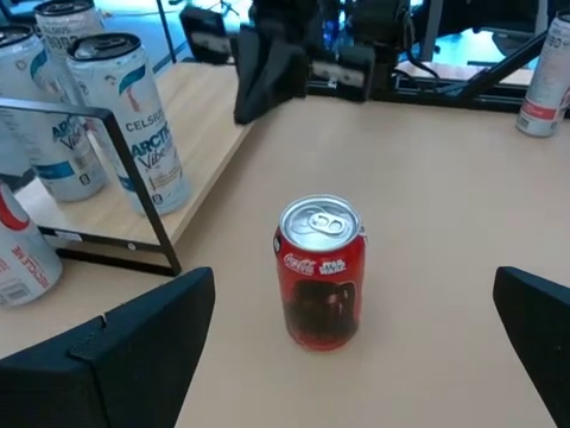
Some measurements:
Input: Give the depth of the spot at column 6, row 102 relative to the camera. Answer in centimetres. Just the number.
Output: 30.3
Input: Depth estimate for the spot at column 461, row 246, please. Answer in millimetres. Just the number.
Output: 409
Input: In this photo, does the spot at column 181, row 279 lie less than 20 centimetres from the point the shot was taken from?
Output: Yes.
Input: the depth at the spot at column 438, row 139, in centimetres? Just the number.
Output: 57.7
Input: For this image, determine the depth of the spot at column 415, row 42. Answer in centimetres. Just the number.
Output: 59.7
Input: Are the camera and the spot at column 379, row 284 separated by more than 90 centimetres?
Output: No.
